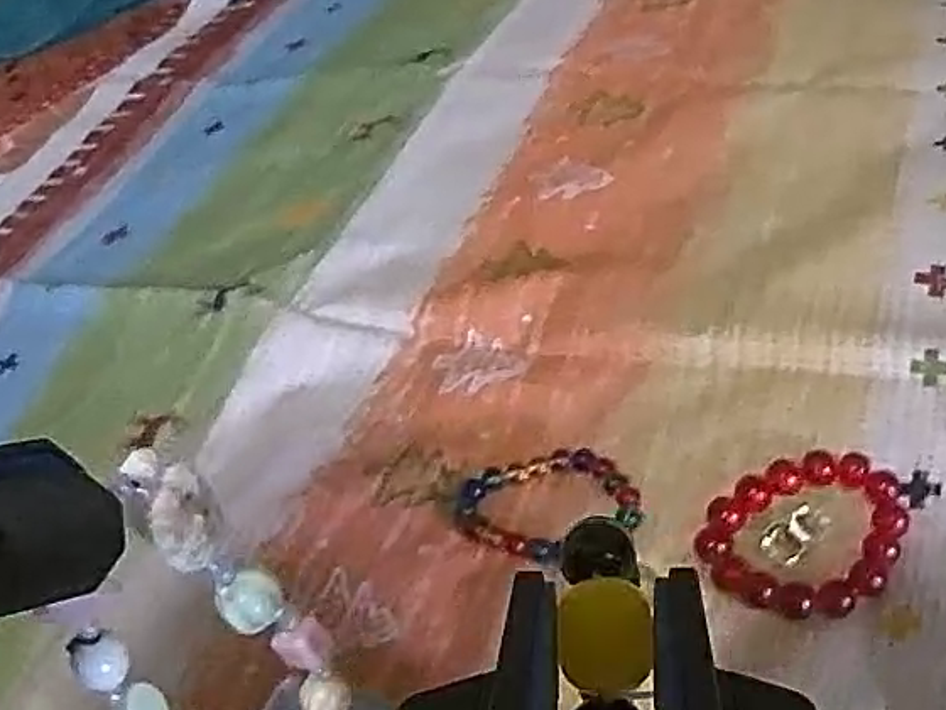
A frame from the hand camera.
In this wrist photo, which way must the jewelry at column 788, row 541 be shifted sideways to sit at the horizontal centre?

left

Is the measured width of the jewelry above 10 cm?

no

